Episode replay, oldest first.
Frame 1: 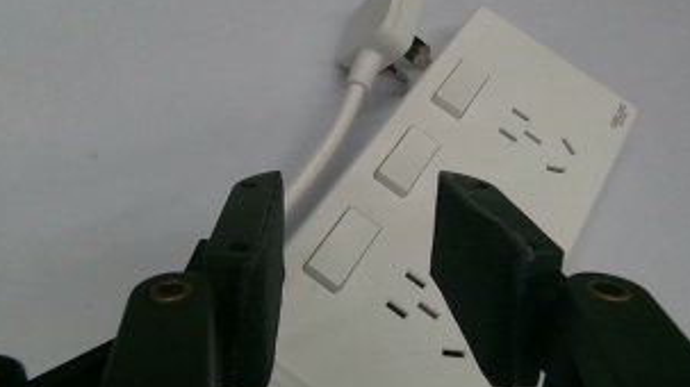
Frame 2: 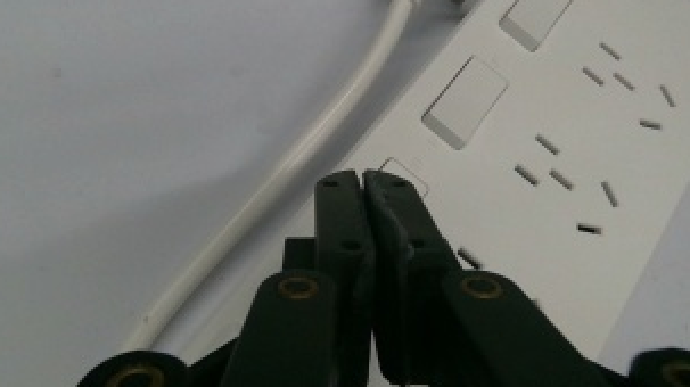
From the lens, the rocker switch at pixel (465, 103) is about 5.5 inches away.
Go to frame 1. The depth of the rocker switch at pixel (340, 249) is 6.6 inches.
